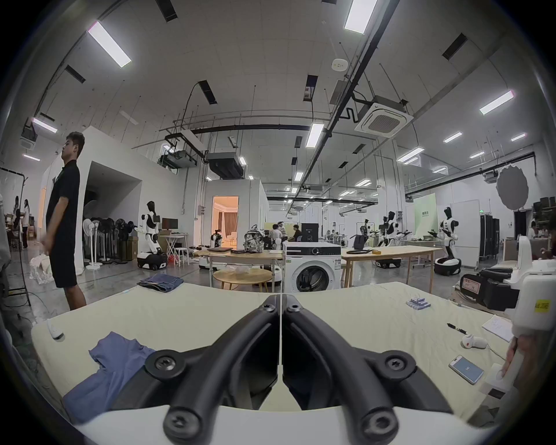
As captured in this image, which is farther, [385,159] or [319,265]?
[385,159]

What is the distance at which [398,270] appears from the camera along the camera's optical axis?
355.6 centimetres

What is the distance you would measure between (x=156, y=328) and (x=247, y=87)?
5873 millimetres

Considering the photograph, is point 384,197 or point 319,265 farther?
point 384,197

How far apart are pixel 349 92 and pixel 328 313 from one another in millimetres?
3634

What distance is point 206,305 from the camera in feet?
2.61

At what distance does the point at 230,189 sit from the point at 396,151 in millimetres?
7789

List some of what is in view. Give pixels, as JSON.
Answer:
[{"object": "white controller", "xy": [473, 341]}, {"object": "phone", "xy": [466, 368]}]

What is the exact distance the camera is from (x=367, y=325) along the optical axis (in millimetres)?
602

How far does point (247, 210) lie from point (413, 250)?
229.95 inches

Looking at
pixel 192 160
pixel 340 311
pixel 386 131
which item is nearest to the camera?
pixel 340 311

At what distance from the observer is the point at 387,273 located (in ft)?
11.13

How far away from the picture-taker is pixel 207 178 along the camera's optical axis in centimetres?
674.8

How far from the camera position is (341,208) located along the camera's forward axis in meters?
8.66

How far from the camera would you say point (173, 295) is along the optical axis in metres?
0.82

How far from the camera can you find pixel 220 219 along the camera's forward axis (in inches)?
267.88

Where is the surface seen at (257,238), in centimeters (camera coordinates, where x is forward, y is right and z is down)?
(189.7, -24.0, 17.7)

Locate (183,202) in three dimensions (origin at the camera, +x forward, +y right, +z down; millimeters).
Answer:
(5820, -3750, -795)
